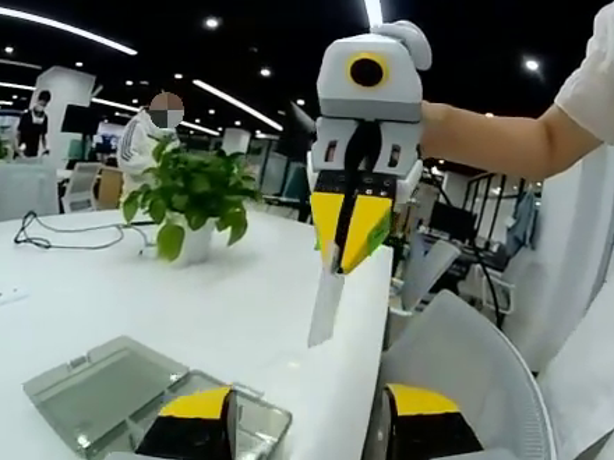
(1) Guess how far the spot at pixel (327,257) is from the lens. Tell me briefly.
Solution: The spot at pixel (327,257) lies at roughly 15.3 cm from the camera.
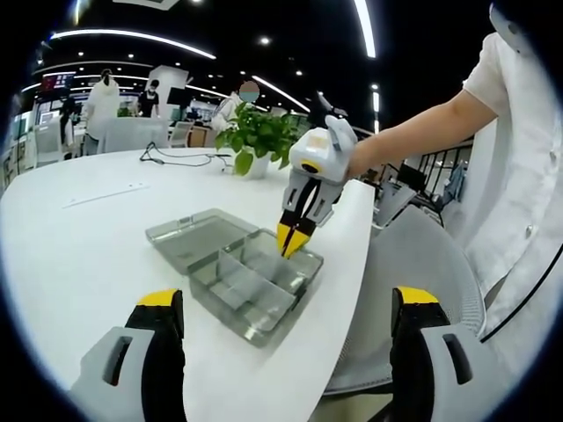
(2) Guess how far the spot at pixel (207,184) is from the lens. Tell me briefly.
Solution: The spot at pixel (207,184) lies at roughly 55.6 cm from the camera.
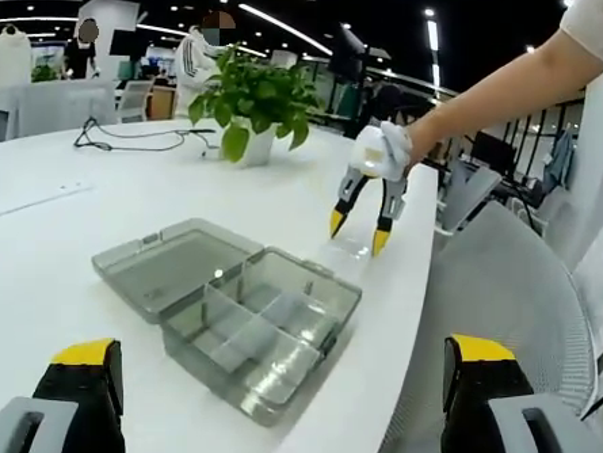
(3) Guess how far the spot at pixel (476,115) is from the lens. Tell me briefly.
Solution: The spot at pixel (476,115) lies at roughly 34.5 cm from the camera.
